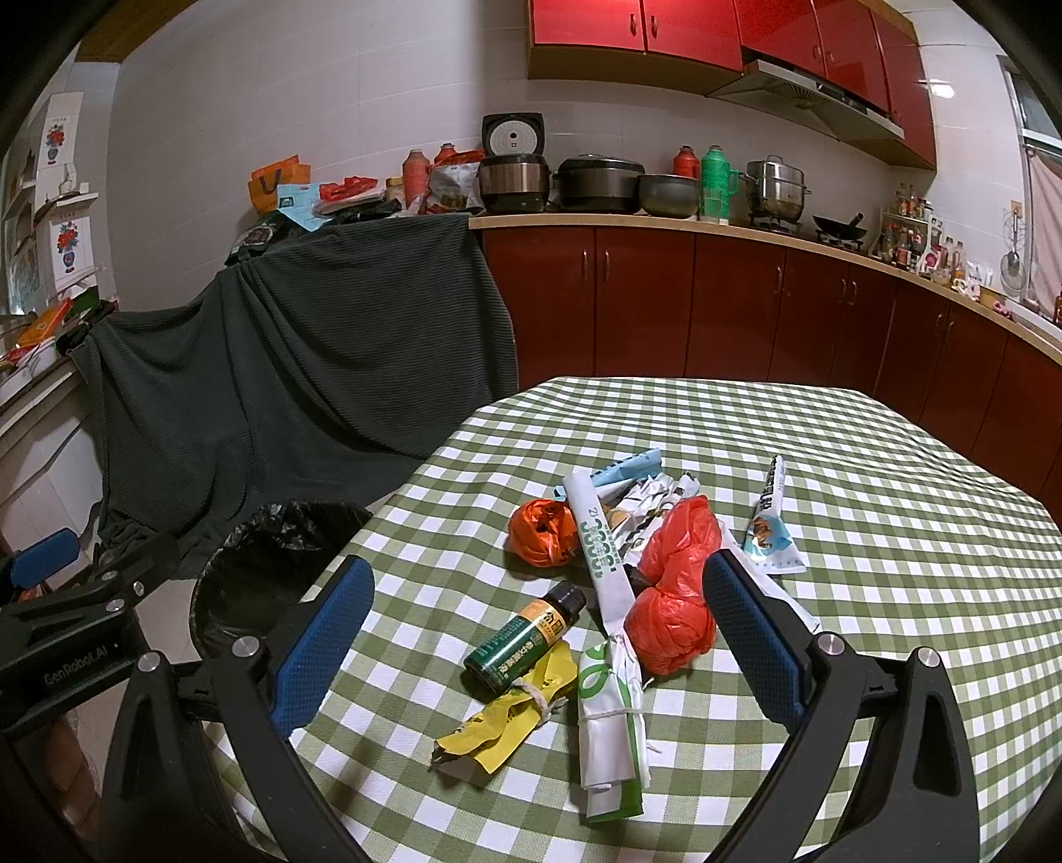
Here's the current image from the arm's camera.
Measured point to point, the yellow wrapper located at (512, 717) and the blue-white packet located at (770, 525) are 187 millimeters apart.
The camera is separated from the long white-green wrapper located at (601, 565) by 210 millimeters.
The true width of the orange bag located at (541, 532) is 40 millimeters.
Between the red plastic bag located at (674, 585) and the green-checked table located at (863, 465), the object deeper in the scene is the green-checked table.
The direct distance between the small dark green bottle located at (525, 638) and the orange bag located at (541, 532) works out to 70 millimeters.
